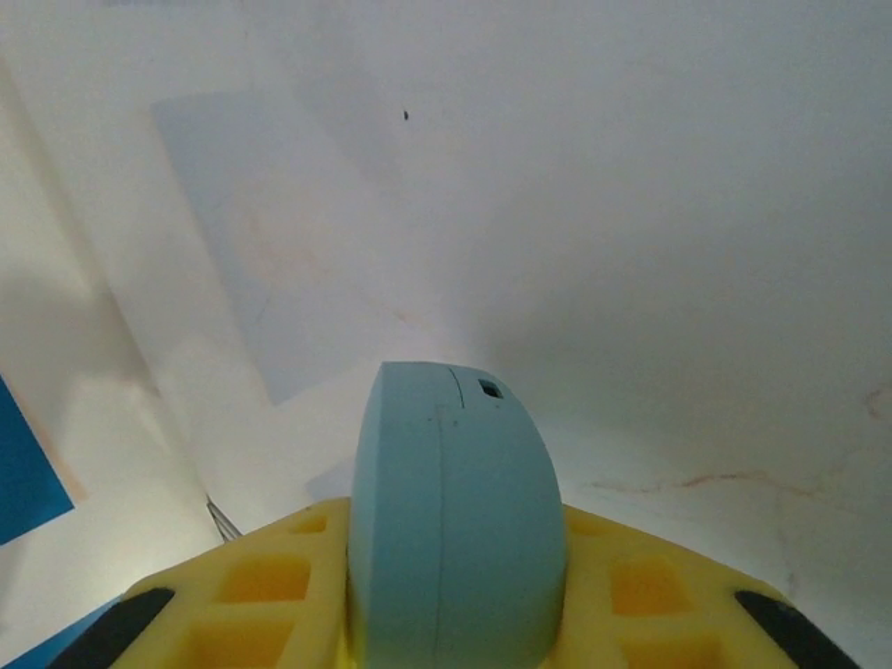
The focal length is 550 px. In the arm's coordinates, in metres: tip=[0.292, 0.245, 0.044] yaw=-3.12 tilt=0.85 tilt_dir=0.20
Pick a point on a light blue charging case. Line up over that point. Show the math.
Light blue charging case: pixel (452, 545)
Spot straight below the gripper: (564, 444)
Offset right in the image ≈ 0.015 m (measured parallel to the ground, though from here the point appears left of the landing spot)
Offset up in the image ≈ 0.024 m (measured parallel to the ground, though from here the point appears below the landing spot)
Image right, in the arm's axes = (cos(yaw), sin(yaw)) = (cos(-3.12), sin(-3.12)) = (-1.000, -0.022)
Image up, in the arm's axes = (-sin(yaw), cos(yaw)) = (0.022, -1.000)
Move = offset right × image right + offset up × image up = 0.015 × (-1.000, -0.022) + 0.024 × (0.022, -1.000) = (-0.014, -0.024) m
Target = tip + move = (0.292, 0.245) + (-0.014, -0.024) = (0.278, 0.221) m
Distance to move = √((-0.014)² + (-0.024)²) = 0.028 m
Already lined up (within 0.02 m)? 0.028 ≥ 0.02, so no
